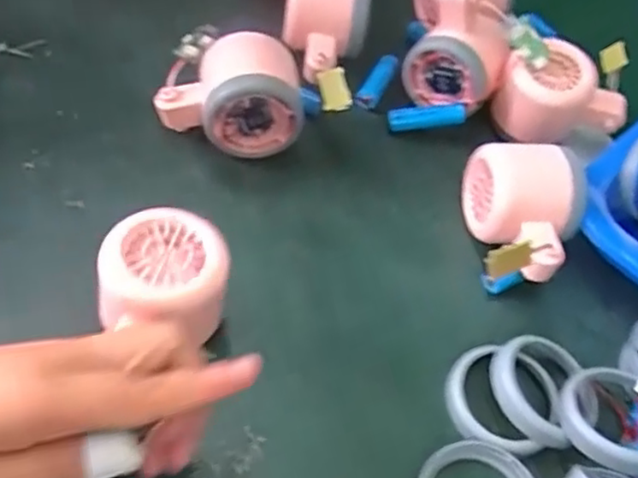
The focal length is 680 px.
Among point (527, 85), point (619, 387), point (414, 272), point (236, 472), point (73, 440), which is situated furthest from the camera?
point (527, 85)

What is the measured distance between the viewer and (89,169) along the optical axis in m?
0.395

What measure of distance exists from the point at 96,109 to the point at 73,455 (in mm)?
263

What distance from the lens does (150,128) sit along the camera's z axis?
42.8 centimetres

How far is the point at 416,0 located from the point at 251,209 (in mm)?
231

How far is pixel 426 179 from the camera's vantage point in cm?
43.9

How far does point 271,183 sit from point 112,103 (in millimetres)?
119

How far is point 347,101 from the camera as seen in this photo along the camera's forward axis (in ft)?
1.338

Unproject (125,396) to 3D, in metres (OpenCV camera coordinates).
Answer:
(-0.067, 0.055, 0.235)

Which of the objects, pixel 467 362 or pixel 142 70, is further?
pixel 142 70

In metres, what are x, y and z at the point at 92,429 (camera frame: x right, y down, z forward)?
(-0.078, 0.066, 0.234)

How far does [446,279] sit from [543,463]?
4.46 inches

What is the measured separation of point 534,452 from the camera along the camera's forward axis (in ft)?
1.085

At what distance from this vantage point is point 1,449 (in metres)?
0.225

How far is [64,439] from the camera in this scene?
9.18 inches

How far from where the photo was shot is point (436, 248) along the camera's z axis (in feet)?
1.318

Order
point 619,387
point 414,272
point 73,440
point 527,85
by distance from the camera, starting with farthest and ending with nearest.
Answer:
point 527,85 → point 414,272 → point 619,387 → point 73,440

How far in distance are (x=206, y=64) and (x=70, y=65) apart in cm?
10.3

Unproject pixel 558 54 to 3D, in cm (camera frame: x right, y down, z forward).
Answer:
(15.7, -12.1, 44.1)

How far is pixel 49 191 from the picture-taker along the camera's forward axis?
377mm

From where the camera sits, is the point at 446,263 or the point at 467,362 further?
the point at 446,263

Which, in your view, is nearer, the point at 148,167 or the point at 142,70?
the point at 148,167

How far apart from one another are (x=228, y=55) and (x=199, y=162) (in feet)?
0.217
